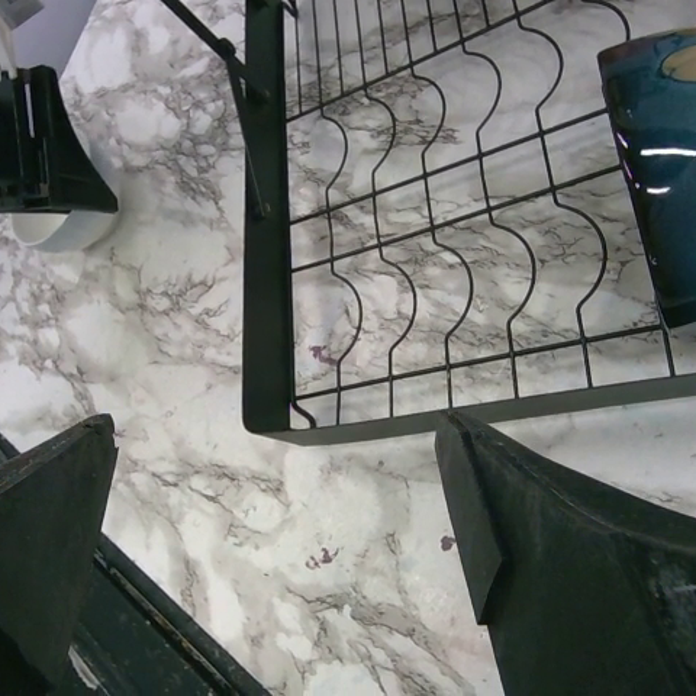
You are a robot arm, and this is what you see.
Tell me the along-axis distance from the gripper's tips to the white bowl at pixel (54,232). [millimeters]
321 mm
Sideways distance, fingertips to the white bowl (millimeters)?
Left: 210 mm
